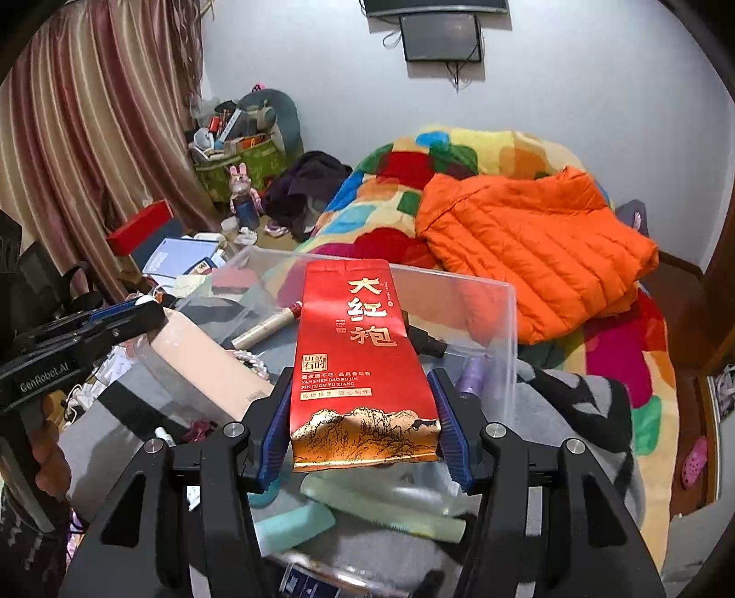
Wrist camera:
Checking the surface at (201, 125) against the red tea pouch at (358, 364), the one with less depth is the red tea pouch at (358, 364).
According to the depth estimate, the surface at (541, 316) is 334 millimeters from the camera.
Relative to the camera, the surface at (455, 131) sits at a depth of 705 millimeters.
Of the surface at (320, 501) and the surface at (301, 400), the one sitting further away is the surface at (320, 501).
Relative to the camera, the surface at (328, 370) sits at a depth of 103 millimeters.
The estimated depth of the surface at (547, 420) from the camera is 164 millimeters.
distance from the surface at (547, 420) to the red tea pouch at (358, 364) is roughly 163 millimeters
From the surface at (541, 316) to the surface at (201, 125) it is 2251 millimeters.
